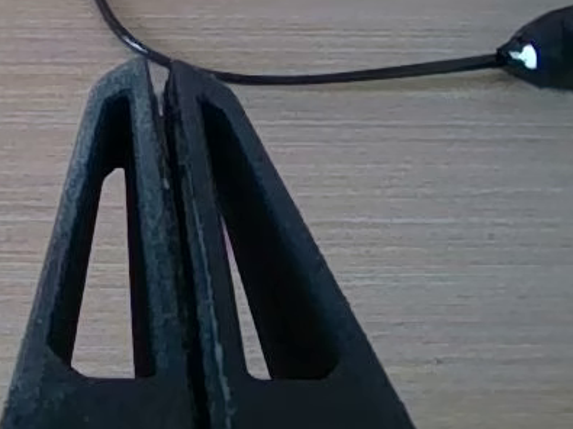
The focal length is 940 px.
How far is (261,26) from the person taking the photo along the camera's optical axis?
1.184 feet

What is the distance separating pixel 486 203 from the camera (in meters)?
0.342

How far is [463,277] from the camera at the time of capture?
1.071ft

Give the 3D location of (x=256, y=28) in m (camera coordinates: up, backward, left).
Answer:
(0.071, -0.360, 0.012)

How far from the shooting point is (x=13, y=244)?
29.6 centimetres

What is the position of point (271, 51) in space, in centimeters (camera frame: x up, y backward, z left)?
(6.1, -35.7, 0.6)

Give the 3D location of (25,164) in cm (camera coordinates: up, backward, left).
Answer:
(1.6, -31.0, 8.9)

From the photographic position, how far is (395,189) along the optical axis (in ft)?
1.107

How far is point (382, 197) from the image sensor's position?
334 millimetres

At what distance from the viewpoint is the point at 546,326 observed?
324 mm

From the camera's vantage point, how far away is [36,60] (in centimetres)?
33.2

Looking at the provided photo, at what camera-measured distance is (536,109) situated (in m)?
0.367
